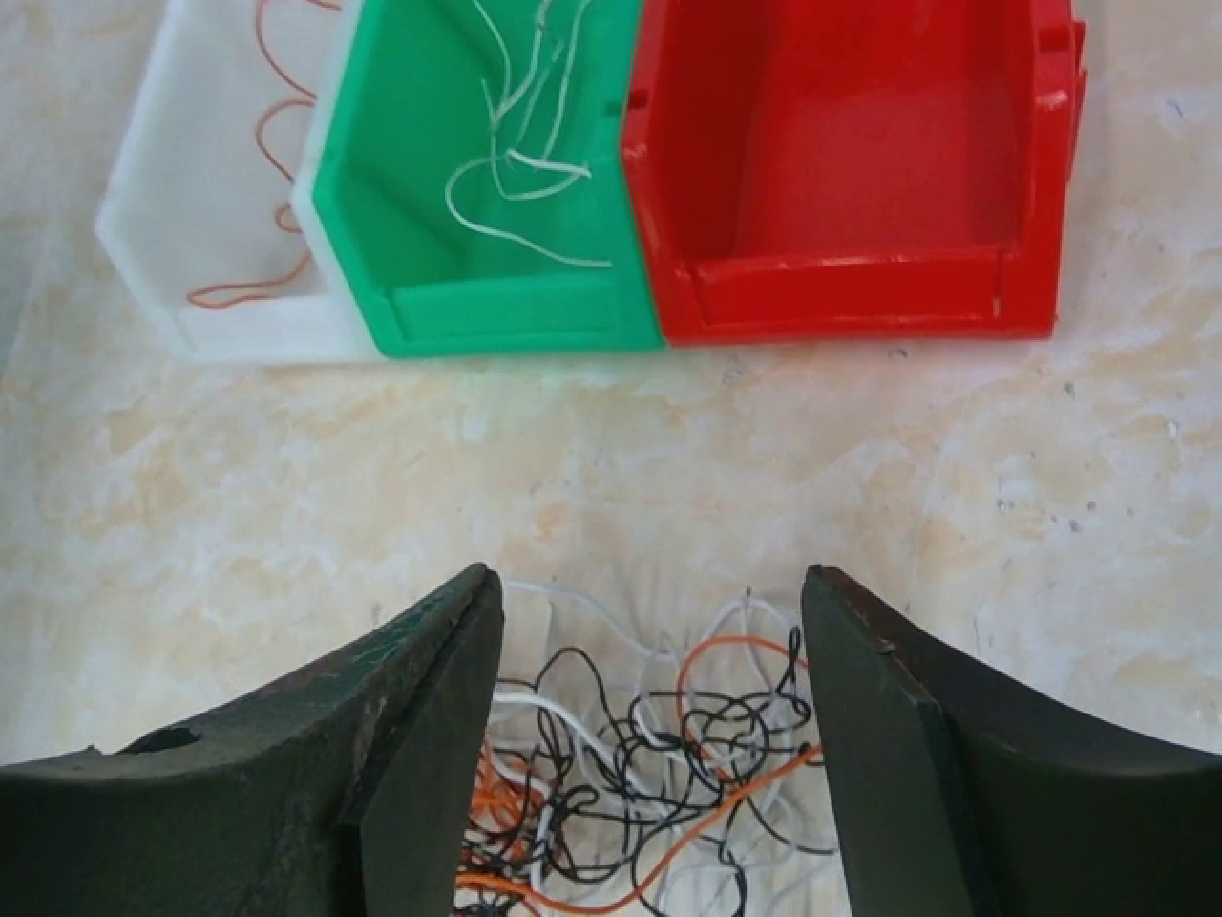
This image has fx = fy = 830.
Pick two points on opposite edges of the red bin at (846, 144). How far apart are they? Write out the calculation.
True size ≈ 12.0 cm
Edge pixels: (627, 172), (1068, 172)
Size in pixels = 1068 − 627 = 441 px
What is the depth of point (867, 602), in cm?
12.0
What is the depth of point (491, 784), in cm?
27.3
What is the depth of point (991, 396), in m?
0.26
